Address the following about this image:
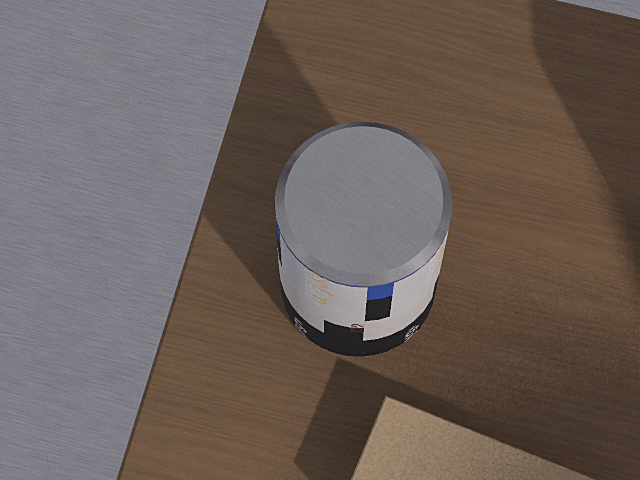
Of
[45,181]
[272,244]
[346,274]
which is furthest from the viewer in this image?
[45,181]

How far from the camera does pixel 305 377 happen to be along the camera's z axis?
74.7 cm

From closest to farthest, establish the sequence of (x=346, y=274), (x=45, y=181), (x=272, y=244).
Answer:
1. (x=346, y=274)
2. (x=272, y=244)
3. (x=45, y=181)

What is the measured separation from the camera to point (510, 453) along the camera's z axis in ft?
2.30

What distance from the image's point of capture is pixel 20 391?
1623 mm

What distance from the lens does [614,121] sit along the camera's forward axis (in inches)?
31.26

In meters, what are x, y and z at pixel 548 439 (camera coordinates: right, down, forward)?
(0.106, 0.092, 0.737)

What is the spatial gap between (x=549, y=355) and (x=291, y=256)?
0.513ft

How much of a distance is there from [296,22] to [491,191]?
0.13 meters

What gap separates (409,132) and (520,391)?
142mm

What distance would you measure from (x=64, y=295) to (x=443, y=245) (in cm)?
104.1

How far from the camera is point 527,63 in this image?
805mm

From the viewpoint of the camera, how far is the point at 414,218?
0.66 m

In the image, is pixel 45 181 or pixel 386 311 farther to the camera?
pixel 45 181

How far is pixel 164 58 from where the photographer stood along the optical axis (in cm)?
175.7

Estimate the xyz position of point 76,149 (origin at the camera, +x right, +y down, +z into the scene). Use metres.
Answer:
(-0.263, -0.098, 1.718)

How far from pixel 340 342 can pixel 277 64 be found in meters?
0.16

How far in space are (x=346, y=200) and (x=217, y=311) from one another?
0.413 ft

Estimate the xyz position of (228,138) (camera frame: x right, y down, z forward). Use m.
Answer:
(-0.045, -0.050, 0.791)

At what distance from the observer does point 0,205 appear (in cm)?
169.5

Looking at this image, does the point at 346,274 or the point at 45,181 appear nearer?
the point at 346,274

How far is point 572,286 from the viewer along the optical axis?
0.76 m
